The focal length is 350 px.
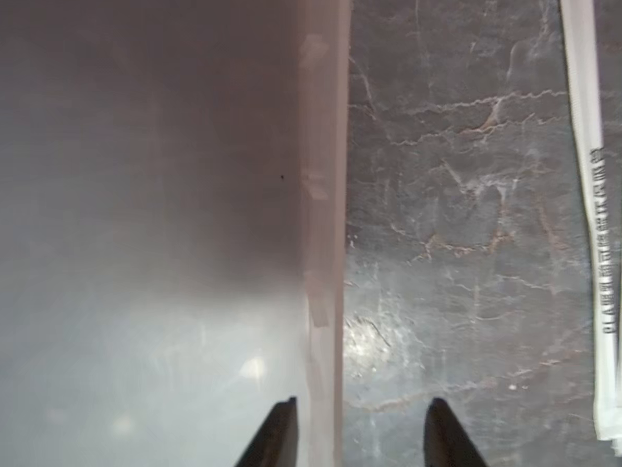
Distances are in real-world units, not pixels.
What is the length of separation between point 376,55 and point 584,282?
144 millimetres

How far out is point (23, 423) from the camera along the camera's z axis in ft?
0.440

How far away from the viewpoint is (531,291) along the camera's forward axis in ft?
0.508

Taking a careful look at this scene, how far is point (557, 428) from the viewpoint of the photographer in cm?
17.9

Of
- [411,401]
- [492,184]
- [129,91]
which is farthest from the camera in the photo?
[411,401]

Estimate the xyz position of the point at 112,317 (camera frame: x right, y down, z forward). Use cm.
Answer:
(-6.4, 2.6, 12.9)

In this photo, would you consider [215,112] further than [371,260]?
No

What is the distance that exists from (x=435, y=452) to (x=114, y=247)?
0.110 meters

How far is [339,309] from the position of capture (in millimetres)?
142

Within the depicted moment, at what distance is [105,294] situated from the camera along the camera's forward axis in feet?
0.415

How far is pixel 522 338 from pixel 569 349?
3.2cm

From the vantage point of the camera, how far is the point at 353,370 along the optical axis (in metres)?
0.150

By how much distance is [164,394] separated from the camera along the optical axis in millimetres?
138

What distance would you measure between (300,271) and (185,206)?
0.045 m

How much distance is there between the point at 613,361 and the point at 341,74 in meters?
0.202

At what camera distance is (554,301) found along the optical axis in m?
0.158

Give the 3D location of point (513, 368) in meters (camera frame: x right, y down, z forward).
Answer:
(0.101, 0.063, 0.164)

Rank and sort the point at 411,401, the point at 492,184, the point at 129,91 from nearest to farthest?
the point at 129,91, the point at 492,184, the point at 411,401

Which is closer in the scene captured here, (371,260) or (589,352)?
(371,260)

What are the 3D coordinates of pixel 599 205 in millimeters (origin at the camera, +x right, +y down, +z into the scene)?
(137, -12, 148)

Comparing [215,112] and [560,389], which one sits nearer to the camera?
[215,112]

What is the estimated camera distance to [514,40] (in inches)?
4.91

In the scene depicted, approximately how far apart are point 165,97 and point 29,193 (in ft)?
0.156
